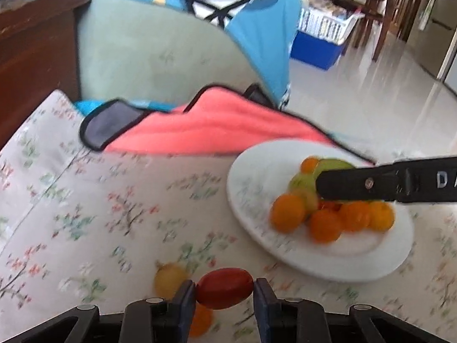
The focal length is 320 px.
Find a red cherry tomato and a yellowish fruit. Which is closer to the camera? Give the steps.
Red cherry tomato: at (220, 289), depth: about 13.7 cm
Yellowish fruit: at (171, 276), depth: about 21.8 cm
Depths: 13.7 < 21.8
Closer: red cherry tomato
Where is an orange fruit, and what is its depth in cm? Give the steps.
Location: (286, 217)
Opposite edges: (278, 231), (297, 195)
Size in pixels = sqrt((297 - 278)^2 + (231 - 195)^2) = 41 px
Real size: about 3.5 cm
Depth = focal length * real size / size in pixels = 320 * 3.5 / 41 = 27.3 cm
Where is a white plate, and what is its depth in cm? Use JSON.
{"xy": [260, 175], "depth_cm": 33.2}
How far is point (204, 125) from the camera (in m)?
0.354
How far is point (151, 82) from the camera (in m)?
0.433
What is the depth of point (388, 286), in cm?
26.1
